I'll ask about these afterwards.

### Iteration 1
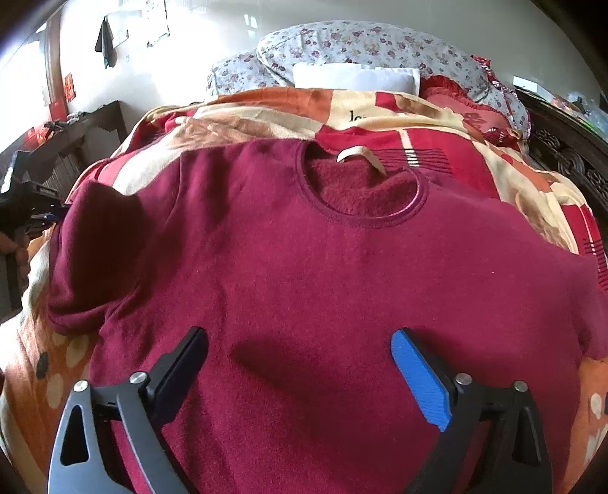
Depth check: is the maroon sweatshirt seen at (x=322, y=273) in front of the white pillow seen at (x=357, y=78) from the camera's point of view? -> yes
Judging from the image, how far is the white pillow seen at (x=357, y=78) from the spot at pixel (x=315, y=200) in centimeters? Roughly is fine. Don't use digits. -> sixty-three centimetres
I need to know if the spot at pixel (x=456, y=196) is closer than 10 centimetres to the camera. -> no

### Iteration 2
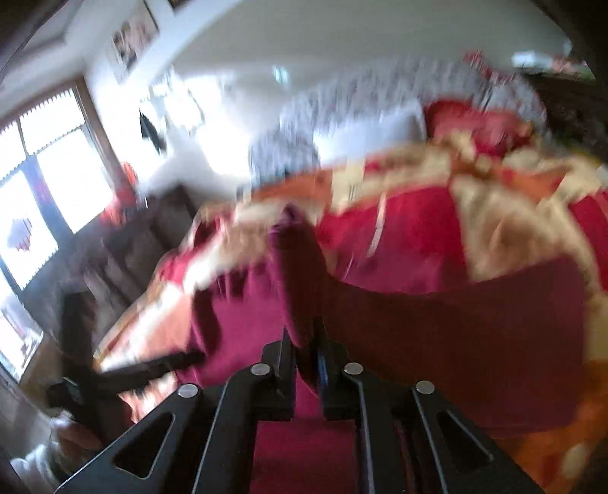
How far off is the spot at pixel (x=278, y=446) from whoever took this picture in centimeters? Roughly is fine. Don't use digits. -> fifteen centimetres

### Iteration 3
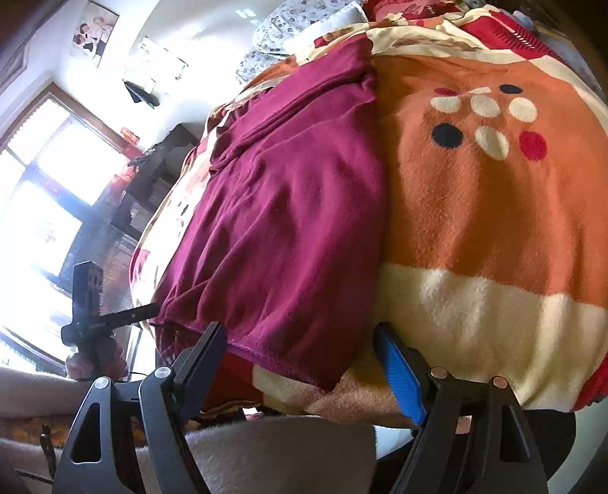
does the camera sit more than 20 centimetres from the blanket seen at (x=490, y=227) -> no

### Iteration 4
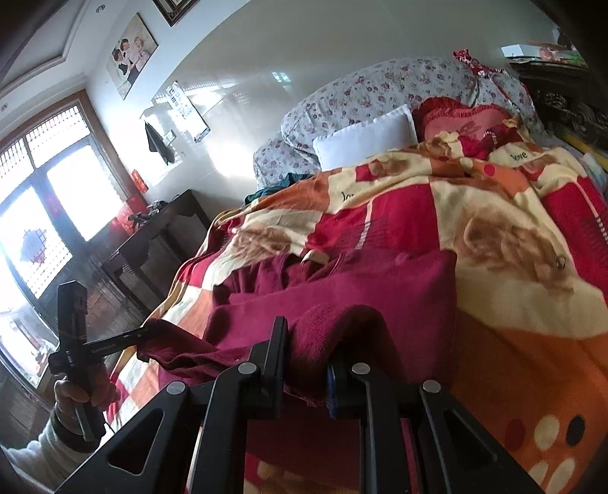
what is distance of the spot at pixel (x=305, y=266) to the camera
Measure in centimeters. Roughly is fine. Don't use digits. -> thirty-five centimetres
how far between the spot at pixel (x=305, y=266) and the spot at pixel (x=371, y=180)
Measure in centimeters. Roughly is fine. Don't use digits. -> twenty-seven centimetres
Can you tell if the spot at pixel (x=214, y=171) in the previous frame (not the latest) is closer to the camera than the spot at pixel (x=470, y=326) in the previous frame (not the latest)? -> no
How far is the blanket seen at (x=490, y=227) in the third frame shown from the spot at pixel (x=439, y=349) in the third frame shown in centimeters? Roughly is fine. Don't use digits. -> seven centimetres
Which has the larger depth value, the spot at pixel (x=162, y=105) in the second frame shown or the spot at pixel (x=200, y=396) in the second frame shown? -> the spot at pixel (x=162, y=105) in the second frame shown
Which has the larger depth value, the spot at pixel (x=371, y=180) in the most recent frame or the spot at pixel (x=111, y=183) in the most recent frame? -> the spot at pixel (x=111, y=183) in the most recent frame
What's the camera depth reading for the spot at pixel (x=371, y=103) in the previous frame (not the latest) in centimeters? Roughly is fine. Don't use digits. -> twenty centimetres
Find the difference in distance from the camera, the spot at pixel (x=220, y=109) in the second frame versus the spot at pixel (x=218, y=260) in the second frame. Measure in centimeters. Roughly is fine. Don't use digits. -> seventy-four centimetres
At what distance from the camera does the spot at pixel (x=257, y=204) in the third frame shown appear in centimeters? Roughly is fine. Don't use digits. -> twenty-four centimetres
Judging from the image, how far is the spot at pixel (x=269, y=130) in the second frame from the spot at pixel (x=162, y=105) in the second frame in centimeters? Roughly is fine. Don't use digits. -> one hundred eleven centimetres
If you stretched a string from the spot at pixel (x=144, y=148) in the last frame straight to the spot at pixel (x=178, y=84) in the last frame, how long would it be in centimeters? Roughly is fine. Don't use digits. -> eighty-three centimetres
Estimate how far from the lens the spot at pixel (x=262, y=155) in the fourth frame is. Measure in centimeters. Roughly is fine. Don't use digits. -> one hundred three centimetres
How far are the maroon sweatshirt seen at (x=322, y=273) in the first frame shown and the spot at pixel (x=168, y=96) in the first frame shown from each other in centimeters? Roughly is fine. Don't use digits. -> one hundred fifty-four centimetres
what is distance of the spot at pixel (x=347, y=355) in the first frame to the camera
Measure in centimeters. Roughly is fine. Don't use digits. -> ten centimetres
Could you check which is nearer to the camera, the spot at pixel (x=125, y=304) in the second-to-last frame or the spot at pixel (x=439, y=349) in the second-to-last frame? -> the spot at pixel (x=439, y=349) in the second-to-last frame
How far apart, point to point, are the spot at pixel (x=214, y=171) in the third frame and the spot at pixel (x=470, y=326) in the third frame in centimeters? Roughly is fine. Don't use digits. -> forty-nine centimetres
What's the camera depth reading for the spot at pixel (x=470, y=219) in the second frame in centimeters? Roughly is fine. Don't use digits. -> twenty-five centimetres
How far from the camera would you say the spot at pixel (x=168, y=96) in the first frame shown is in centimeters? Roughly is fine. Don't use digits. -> ninety-seven centimetres
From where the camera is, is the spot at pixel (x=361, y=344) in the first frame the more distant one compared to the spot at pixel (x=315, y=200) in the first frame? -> no
